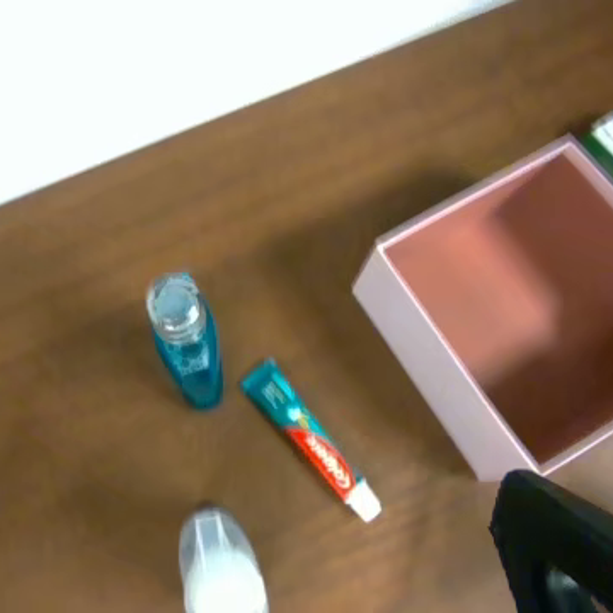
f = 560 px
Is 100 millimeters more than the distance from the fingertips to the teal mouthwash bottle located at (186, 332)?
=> no
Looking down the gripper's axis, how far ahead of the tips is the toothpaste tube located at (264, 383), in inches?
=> Roughly 12.5 inches ahead of the tips.
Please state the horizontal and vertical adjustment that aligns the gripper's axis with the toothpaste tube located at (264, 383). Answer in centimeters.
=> Aligning the claw with the toothpaste tube located at (264, 383) in gripper coordinates takes 2.2 centimeters right and 18.9 centimeters down.
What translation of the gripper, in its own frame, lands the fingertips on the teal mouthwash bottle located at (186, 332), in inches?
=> Go 1.1 inches left, 3.1 inches down and 8.1 inches forward.
